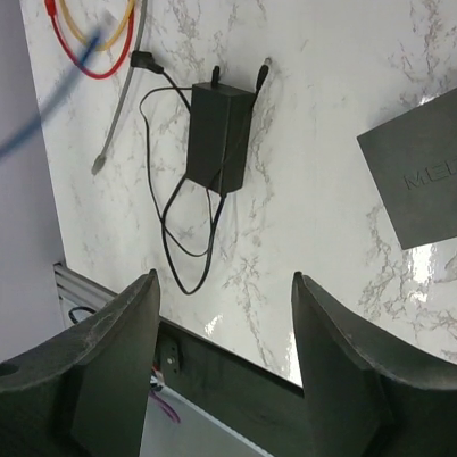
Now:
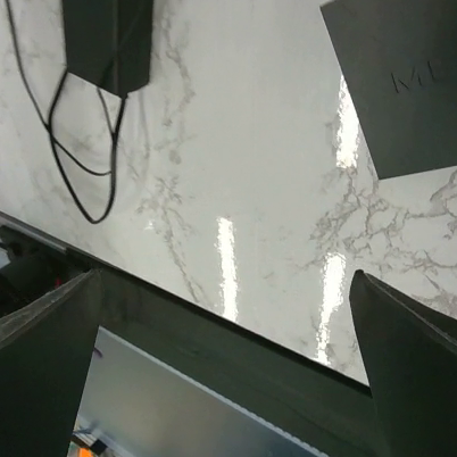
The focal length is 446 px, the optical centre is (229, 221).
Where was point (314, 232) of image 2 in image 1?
[361, 298]
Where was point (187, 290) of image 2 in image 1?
[259, 356]
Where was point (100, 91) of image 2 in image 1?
[208, 191]
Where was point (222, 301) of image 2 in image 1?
[288, 365]
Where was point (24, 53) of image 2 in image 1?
[153, 168]
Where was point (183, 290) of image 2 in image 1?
[256, 356]
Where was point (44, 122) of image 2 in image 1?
[160, 216]
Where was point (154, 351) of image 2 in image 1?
[225, 419]
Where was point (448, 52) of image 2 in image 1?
[437, 163]
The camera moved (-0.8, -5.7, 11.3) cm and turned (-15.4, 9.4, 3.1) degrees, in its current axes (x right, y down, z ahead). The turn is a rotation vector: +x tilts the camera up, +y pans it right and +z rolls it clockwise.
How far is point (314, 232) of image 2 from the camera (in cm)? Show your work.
In image 1: (361, 298)
Lens distortion: small
With the camera's turn undone = (361, 298) rotated by (15.4, -9.4, -3.1) degrees = (284, 171)
Disparity in y = 171 − 232 = -61 px
Pixels from centre = 171 − 221 = -50 px
Depth = (focal length × move down − pixels from centre × move ahead) / disparity = (446 × (-5.7) − (-50) × 11.3) / (-61) = (-2542.2 − (-565)) / (-61) = -1977.2 / (-61) = 32.4 cm
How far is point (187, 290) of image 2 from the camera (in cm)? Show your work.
In image 1: (259, 356)
Lens distortion: small
With the camera's turn undone = (259, 356) rotated by (15.4, -9.4, -3.1) degrees = (189, 232)
Disparity in y = 232 − 290 = -58 px
Pixels from centre = 232 − 221 = 11 px
Depth = (focal length × move down − pixels from centre × move ahead) / disparity = (446 × (-5.7) − 11 × 11.3) / (-58) = (-2542.2 − 124.3) / (-58) = -2666.5 / (-58) = 46.0 cm
